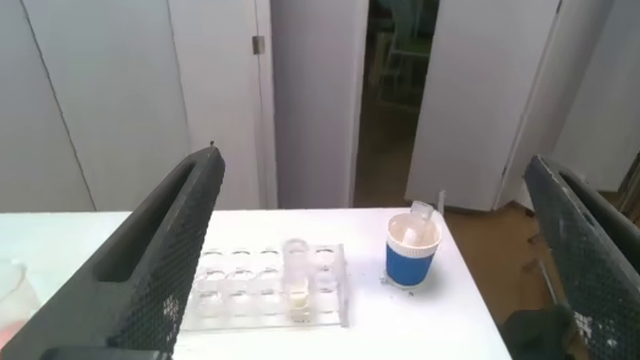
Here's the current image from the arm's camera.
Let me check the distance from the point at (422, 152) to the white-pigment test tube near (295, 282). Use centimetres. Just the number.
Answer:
131
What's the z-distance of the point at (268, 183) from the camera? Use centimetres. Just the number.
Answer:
125
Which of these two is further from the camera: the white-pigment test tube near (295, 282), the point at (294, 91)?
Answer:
point at (294, 91)
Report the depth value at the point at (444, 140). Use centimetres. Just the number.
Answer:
164
